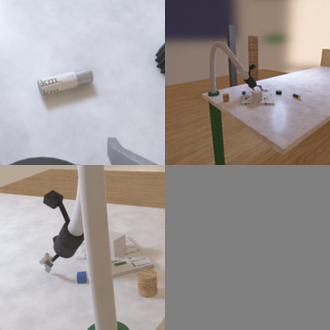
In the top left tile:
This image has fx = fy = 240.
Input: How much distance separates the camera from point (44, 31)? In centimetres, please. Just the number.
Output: 24.5
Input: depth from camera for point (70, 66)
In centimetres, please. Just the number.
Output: 23.3
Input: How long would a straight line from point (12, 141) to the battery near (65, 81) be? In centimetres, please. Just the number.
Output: 6.8
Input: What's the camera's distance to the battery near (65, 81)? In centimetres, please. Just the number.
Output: 20.9
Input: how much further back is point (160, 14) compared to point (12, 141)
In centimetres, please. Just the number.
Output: 10.3
